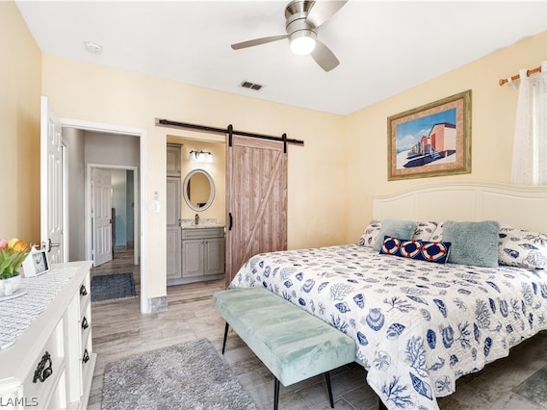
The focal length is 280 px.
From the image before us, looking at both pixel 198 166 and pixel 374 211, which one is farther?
pixel 198 166

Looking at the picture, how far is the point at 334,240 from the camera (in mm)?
4723

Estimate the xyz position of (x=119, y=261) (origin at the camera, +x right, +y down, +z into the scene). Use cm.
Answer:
(-339, 124, 618)

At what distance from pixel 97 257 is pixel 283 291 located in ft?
16.1

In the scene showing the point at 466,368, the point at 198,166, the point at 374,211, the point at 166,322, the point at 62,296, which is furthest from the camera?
the point at 198,166

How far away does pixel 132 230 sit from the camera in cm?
828

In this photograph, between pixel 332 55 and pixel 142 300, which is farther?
pixel 142 300

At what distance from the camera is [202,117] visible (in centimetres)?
369

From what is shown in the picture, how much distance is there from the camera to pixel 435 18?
2316 mm

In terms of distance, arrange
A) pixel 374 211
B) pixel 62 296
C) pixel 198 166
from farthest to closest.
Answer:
pixel 198 166 > pixel 374 211 > pixel 62 296

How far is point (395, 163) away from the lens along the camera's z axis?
3.87 m

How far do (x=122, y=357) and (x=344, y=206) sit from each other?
3.75 metres

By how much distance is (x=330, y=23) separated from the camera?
235 centimetres

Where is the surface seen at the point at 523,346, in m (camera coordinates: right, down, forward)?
(2.19, 1.24, 2.40)

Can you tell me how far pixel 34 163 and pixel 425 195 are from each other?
13.7 feet

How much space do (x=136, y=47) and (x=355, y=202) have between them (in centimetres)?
363

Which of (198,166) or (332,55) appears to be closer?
(332,55)

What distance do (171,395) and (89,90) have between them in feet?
10.2

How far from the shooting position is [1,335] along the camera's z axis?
89 cm

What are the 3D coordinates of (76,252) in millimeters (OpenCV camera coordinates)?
(-3697, 896, 5270)

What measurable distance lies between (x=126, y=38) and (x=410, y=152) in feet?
11.4

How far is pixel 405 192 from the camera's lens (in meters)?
3.63

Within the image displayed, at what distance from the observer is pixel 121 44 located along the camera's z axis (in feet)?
8.93
